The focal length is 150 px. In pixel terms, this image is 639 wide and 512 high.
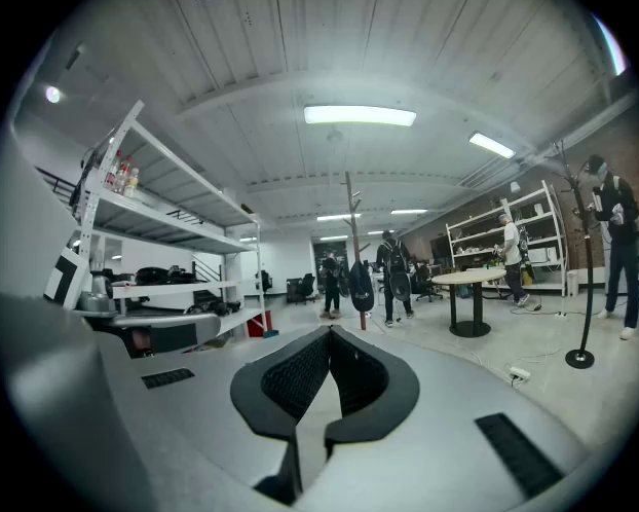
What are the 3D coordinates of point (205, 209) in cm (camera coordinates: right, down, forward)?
(-128.5, -51.7, 150.3)

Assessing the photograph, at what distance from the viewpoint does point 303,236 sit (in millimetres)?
5604

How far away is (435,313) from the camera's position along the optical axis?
236.1 cm

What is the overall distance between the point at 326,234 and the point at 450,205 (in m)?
4.261

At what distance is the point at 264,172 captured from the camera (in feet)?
8.276

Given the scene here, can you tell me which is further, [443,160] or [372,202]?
[372,202]

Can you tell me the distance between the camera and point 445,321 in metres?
1.918

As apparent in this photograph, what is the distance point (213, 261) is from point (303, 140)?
160.10 inches

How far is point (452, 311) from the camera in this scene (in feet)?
5.463

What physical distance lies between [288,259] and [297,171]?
347.0 cm

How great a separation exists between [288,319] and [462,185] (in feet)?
17.634

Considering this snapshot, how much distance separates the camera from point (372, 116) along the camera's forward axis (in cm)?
116.8

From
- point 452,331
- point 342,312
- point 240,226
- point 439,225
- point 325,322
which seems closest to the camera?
point 452,331

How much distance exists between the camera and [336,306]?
3.597 m

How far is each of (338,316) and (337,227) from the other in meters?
3.158

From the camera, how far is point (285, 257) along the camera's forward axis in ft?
18.277

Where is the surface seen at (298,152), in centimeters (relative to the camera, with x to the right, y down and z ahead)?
(-34.5, -161.1, 214.4)

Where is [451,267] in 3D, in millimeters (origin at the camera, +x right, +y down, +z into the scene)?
(3917, 377, 3726)

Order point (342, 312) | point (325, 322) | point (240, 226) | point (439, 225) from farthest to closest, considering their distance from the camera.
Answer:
point (439, 225) → point (342, 312) → point (325, 322) → point (240, 226)

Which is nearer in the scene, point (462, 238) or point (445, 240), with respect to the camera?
point (462, 238)

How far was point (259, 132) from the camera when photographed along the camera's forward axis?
1.649 m

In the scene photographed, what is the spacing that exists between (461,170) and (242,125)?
13.644ft

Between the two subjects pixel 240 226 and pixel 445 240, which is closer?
pixel 240 226
